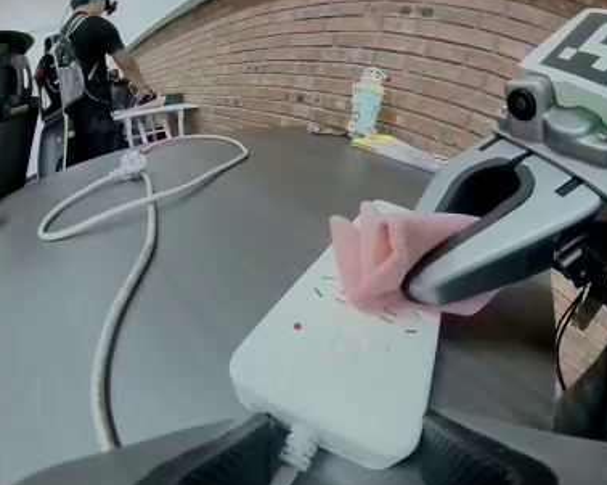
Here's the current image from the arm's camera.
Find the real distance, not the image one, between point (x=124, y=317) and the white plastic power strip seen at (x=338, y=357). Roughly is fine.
14 cm
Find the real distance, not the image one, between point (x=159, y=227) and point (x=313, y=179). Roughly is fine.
23 cm
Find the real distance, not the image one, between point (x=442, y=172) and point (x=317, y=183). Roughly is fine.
23 cm
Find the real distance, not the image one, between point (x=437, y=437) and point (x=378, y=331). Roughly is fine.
6 cm
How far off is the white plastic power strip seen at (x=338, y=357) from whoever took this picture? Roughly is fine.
10 cm
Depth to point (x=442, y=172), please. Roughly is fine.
15 cm
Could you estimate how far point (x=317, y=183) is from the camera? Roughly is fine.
36 cm
